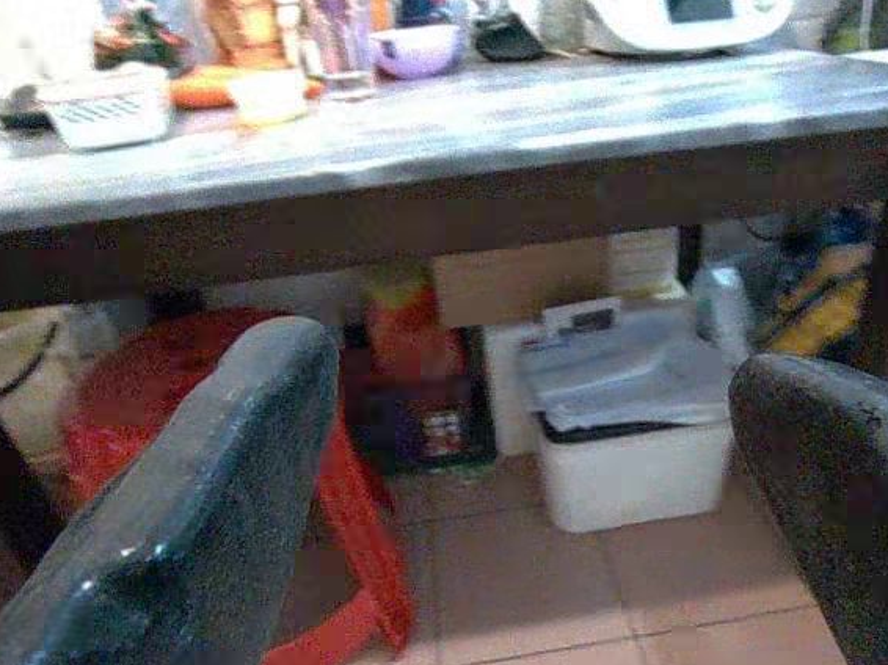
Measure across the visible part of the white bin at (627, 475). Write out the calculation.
True span ≈ 29.6 cm
Opposite edges: (542, 475), (724, 477)
Span in pixels = √((724 - 542)² + (477 - 475)²) = 182 px
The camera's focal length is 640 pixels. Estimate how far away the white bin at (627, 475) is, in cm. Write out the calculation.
Depth = focal length · true span / span in pixels = 640 · 29.6 / 182 = 104.1 cm
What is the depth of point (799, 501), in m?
0.086
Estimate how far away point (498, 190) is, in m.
0.526
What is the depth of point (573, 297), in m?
1.113
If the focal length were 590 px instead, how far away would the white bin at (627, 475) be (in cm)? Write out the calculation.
Depth = focal length · true span / span in pixels = 590 · 29.6 / 182 = 96.0 cm
